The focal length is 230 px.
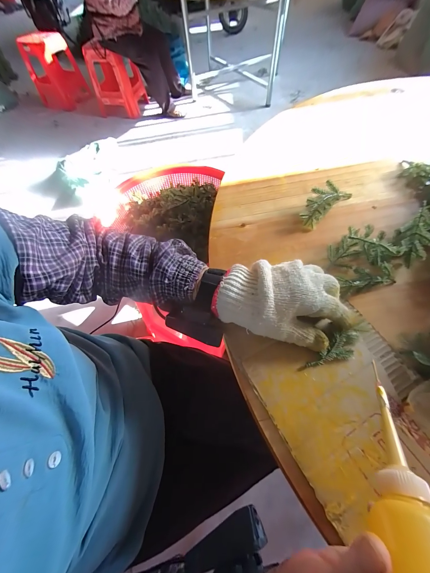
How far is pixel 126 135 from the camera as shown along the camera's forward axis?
1.75 metres

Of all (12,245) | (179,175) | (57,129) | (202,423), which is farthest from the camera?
(57,129)

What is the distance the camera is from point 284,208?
0.41m

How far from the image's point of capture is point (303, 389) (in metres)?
0.26

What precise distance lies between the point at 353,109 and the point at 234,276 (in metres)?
1.66

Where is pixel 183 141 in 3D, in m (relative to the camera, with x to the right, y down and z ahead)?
(-0.242, -1.121, 1.764)

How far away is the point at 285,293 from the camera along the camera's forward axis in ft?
0.80

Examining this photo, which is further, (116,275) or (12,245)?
(116,275)

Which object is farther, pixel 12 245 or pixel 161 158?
pixel 161 158

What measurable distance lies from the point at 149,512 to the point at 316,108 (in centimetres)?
191.9

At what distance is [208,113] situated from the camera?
195.4 cm

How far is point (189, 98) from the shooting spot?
2.01 m

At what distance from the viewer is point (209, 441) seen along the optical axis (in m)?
0.38

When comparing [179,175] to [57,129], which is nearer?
[179,175]

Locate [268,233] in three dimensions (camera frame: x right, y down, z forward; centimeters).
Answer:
(9.0, -8.8, 38.2)

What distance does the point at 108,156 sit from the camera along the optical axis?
163.6 cm

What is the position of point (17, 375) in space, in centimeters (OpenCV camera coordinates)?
(-17.2, 7.8, 19.8)

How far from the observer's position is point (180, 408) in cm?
37.1

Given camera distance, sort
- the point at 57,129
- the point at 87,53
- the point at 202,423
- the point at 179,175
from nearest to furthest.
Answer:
the point at 202,423 < the point at 179,175 < the point at 87,53 < the point at 57,129

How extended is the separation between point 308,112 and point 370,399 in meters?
1.79

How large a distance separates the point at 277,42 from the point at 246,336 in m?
2.67

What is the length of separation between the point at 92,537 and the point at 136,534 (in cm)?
6.3

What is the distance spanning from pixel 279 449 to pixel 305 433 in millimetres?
31
